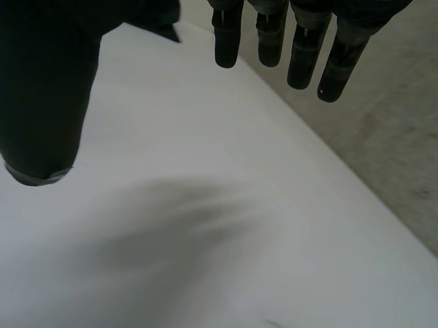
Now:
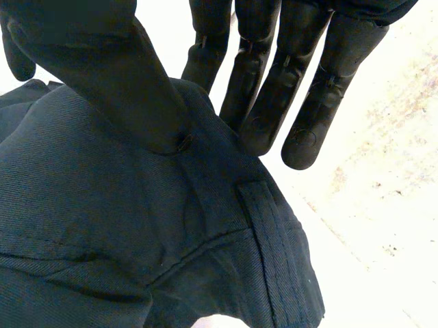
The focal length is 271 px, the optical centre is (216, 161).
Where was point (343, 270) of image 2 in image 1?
[379, 212]
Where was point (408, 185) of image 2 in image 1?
out of view
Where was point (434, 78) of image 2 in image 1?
out of view
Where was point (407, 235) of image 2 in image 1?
out of view
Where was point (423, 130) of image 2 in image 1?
out of view
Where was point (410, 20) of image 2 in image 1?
out of view
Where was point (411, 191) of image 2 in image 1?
out of view
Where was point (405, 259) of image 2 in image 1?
out of view
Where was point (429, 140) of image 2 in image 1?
out of view
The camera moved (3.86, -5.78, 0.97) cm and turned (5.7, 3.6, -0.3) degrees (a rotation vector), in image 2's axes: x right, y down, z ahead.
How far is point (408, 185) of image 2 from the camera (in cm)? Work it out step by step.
Same point in image 1: out of view, so can't triangulate
Estimated depth ≈ 55.0 cm
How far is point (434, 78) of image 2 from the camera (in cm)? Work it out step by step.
Same point in image 1: out of view, so can't triangulate
Estimated depth ≈ 53.2 cm
